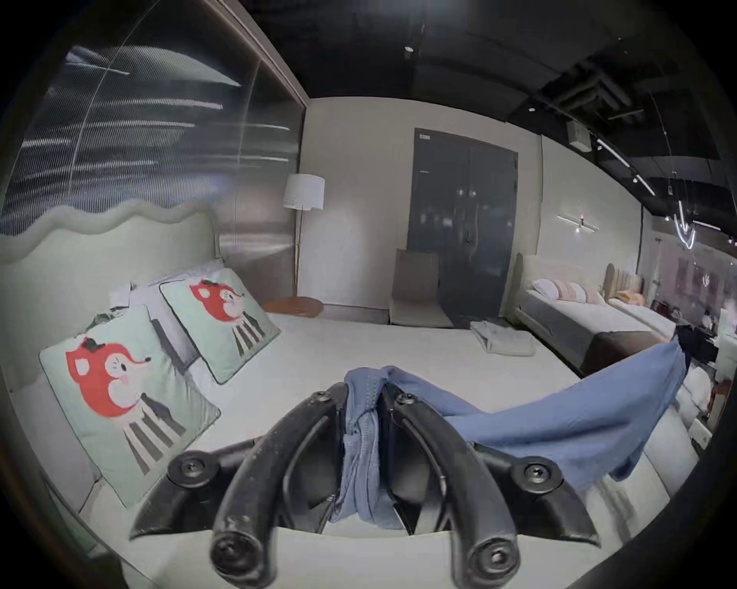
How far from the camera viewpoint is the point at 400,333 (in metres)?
1.084

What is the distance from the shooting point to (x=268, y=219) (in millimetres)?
1880

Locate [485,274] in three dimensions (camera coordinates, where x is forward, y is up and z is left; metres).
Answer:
(2.642, 0.263, -1.554)

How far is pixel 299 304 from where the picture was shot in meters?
1.663

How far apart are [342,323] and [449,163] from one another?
2.367 meters

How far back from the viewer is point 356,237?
8.322 feet

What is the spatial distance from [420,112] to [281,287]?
273.2 centimetres

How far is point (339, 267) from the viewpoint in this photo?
8.618ft

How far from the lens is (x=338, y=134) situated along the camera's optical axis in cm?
219.5

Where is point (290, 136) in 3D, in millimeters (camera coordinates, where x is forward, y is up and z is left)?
(1962, 1794, 891)

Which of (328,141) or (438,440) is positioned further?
(328,141)

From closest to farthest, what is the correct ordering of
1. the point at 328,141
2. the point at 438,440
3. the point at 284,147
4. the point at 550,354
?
the point at 438,440 → the point at 550,354 → the point at 284,147 → the point at 328,141

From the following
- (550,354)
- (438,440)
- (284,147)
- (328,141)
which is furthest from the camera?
(328,141)

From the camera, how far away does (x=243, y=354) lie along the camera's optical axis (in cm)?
70.4

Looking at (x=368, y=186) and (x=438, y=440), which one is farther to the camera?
(x=368, y=186)

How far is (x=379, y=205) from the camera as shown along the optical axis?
2.438 metres

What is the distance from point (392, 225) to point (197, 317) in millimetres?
2276

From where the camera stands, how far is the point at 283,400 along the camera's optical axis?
0.584m

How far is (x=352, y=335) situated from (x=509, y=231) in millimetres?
2624

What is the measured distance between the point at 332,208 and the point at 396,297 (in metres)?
1.401

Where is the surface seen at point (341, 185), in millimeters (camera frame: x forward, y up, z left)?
(2374, 1285, 323)

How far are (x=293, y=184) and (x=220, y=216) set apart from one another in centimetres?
72.5

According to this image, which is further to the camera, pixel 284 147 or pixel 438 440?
pixel 284 147
